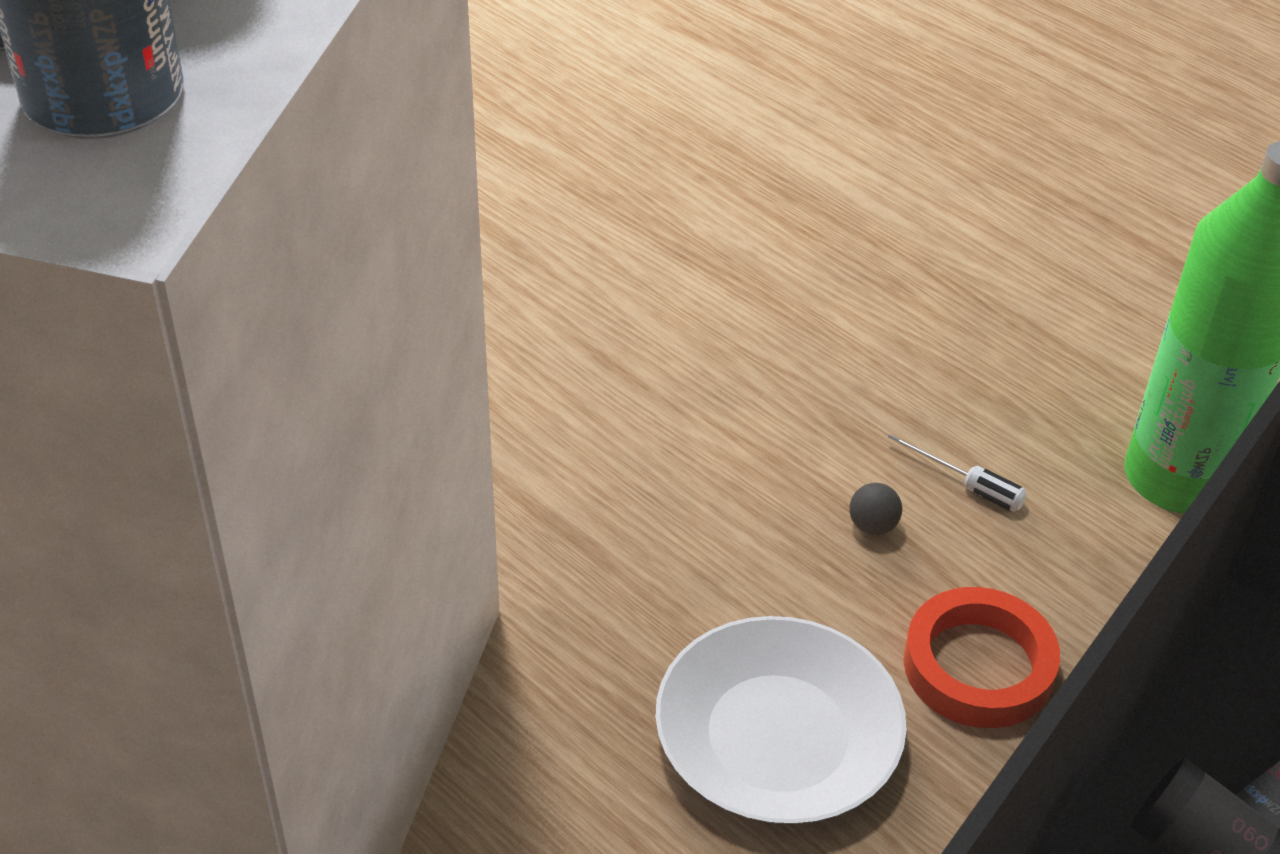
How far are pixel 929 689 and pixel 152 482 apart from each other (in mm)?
667

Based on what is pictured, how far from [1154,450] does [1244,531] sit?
0.322 ft

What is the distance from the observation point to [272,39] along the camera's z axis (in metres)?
0.786

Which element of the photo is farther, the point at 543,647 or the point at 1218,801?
the point at 543,647

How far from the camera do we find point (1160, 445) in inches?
54.22

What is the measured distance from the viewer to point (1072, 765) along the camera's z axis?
1.124 metres

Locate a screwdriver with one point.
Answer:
(983, 482)

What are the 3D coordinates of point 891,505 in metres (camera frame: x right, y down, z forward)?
(0.188, 0.059, 1.360)

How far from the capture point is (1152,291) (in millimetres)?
1590

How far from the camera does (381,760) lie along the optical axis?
1097 millimetres

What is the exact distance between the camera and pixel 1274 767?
1.206m

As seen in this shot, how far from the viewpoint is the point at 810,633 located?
1.292m

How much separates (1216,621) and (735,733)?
370mm

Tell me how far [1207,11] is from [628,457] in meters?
0.889

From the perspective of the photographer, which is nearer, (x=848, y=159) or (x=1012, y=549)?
(x=1012, y=549)

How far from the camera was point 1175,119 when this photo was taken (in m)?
1.769

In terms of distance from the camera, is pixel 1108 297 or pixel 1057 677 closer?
pixel 1057 677

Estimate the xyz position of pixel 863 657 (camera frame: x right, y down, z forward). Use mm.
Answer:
(156, 161, 1276)
